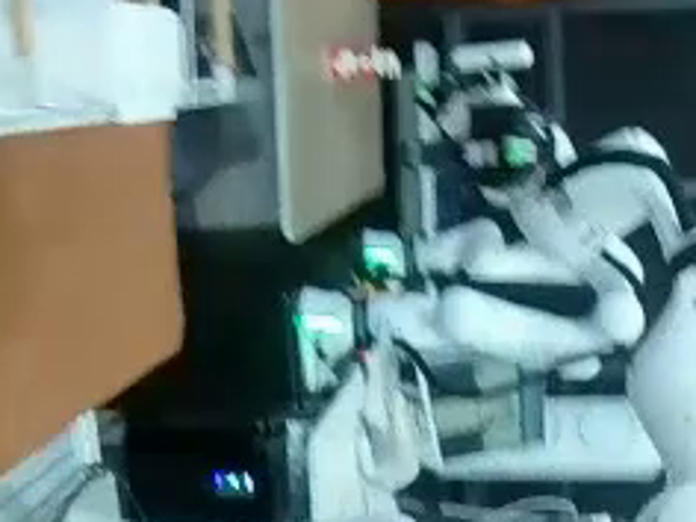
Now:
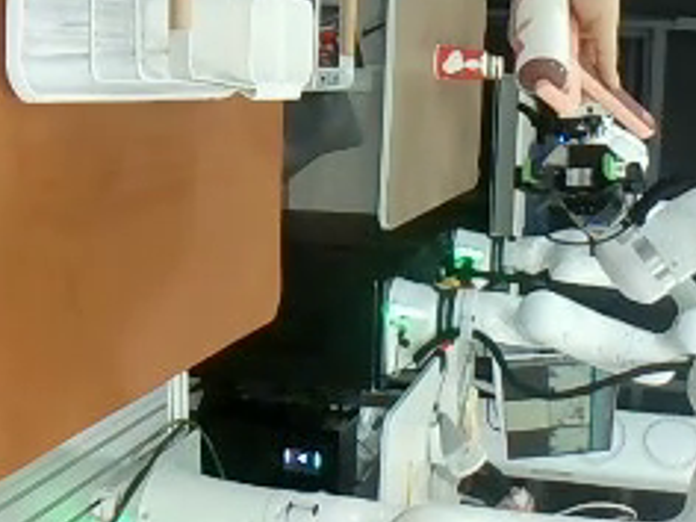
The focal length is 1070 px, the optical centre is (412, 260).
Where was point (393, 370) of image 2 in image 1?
[314, 385]
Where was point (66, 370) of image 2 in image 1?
out of view
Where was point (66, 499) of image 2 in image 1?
out of view
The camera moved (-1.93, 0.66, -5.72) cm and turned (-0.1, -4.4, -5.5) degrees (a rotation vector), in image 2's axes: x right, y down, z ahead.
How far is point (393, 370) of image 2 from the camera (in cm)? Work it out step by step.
In image 1: (314, 385)
Lens distortion: small
Without the rotation = (314, 385) rotated by (0.1, 4.4, 5.5) degrees = (385, 377)
Shift in x = 385 − 393 = -8 px, too small to triangulate
Depth ≈ 207.6 cm
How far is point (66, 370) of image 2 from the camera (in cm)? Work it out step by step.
In image 1: out of view, so can't triangulate
Depth ≈ 78.7 cm
